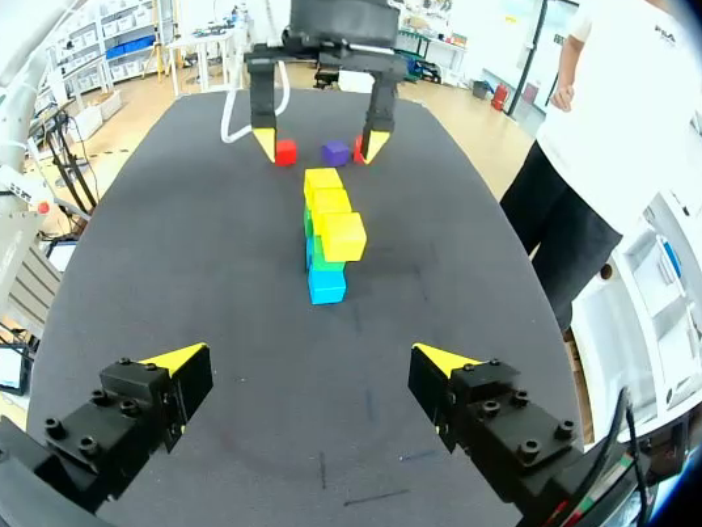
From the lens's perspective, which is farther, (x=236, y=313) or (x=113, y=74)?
(x=113, y=74)

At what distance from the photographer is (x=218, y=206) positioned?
12.94 inches

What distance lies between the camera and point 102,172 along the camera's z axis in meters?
1.334

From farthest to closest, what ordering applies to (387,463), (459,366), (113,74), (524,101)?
(524,101)
(113,74)
(387,463)
(459,366)

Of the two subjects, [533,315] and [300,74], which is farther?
[300,74]

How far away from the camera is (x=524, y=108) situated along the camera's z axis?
323.5 cm

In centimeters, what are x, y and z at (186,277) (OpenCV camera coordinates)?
(-17.6, 1.7, 26.2)

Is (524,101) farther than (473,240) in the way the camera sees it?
Yes

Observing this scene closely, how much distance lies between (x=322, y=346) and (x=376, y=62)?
0.825ft

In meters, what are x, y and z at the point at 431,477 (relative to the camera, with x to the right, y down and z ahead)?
(0.079, 0.192, 0.187)

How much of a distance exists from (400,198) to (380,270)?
5.37 inches

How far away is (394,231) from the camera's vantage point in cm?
35.2

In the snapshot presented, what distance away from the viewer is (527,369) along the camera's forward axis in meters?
0.263

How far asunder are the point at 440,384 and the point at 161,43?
435.9 centimetres

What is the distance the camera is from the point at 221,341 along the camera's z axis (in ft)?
0.760

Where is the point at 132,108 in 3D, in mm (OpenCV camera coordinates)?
(-2316, -1688, 1941)

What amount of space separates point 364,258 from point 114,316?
0.293 metres

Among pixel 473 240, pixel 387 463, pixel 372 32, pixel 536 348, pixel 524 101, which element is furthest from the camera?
pixel 524 101

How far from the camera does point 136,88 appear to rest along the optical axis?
7.525 ft

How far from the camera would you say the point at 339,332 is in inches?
10.26

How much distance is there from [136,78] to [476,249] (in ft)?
16.344

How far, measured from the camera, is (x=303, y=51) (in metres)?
0.164

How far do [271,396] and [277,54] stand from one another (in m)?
0.282
